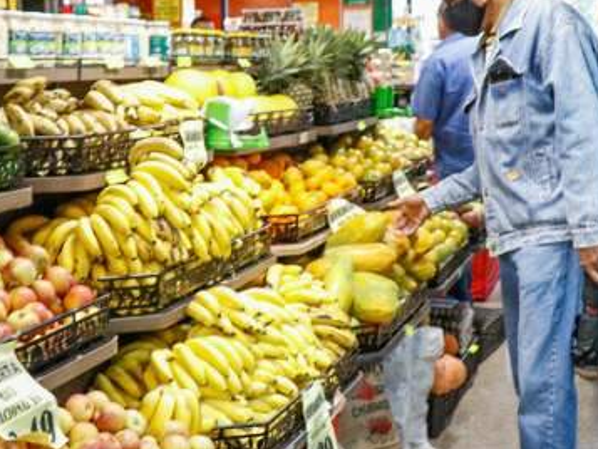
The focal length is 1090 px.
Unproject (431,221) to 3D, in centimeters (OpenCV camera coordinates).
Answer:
(70, -1, 584)

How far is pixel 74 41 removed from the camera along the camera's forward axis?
3.81 meters

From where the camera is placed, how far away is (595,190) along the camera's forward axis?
3.37 metres

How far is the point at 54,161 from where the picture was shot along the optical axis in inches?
129

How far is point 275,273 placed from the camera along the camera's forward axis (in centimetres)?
431

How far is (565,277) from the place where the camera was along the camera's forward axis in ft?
11.6

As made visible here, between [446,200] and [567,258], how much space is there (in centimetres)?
72

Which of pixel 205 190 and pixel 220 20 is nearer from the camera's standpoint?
pixel 205 190

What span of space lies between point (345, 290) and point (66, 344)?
1.69m

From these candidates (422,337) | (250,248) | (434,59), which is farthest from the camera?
(434,59)

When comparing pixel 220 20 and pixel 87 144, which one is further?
pixel 220 20

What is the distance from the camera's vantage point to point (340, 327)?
13.2ft

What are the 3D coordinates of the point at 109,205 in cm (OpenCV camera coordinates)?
(-58, -6, 334)

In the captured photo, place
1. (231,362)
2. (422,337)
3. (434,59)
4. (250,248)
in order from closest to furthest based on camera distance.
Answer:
1. (231,362)
2. (250,248)
3. (422,337)
4. (434,59)

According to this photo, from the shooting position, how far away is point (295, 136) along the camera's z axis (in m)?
5.11

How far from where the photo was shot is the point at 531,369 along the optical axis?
3574 millimetres

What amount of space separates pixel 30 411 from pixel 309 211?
2400 mm

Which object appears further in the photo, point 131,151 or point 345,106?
point 345,106

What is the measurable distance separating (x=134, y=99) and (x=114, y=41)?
29 cm

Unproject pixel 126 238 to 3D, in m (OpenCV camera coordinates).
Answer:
(-0.52, 0.04, 3.25)

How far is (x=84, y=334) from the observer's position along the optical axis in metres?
2.89

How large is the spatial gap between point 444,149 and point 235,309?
2.60m

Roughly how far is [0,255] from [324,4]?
57.3 ft
